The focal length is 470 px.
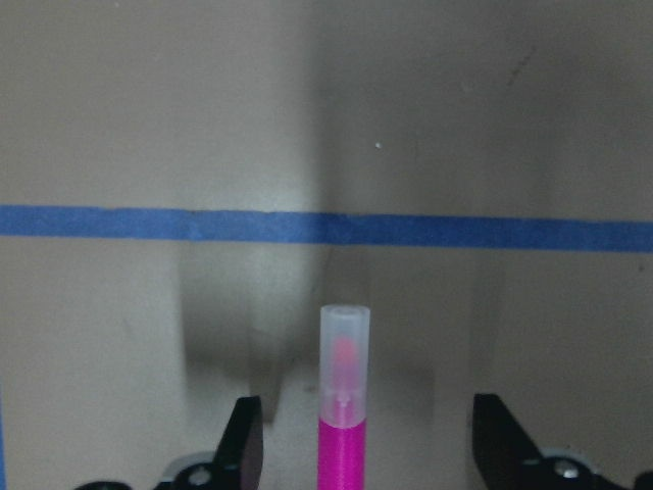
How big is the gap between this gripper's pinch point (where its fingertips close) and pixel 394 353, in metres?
0.023

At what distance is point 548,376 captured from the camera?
0.539 ft

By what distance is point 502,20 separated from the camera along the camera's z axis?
0.500 ft

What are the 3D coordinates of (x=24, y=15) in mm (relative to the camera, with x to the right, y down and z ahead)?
(-104, -77, 159)

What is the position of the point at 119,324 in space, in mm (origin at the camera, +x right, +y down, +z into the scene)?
(-76, 29, 171)

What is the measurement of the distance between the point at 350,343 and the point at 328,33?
102 millimetres

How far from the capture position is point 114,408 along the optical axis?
175 mm

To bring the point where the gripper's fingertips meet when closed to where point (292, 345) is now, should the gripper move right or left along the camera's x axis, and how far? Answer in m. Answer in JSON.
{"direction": "left", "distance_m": 0.026}

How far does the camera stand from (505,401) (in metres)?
0.166

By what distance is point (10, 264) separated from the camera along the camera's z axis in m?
0.169

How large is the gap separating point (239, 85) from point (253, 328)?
8.5 centimetres

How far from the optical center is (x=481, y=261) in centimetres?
16.1

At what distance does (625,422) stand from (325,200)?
5.19 inches

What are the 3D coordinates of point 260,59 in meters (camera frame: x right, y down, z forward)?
(-0.024, -0.062, 0.159)

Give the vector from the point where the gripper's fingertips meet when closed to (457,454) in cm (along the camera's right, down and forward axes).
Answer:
(3.4, 1.8, 1.0)

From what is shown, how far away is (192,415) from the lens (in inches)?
6.89

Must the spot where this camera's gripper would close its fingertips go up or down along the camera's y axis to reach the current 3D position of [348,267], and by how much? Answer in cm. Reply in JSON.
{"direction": "up", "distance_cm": 5.0}

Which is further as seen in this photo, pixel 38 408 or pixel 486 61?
pixel 38 408

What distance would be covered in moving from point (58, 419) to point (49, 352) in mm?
26

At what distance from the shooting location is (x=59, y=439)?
17.7cm

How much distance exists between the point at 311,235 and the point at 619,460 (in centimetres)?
13.8

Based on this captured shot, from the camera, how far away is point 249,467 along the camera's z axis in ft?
0.422
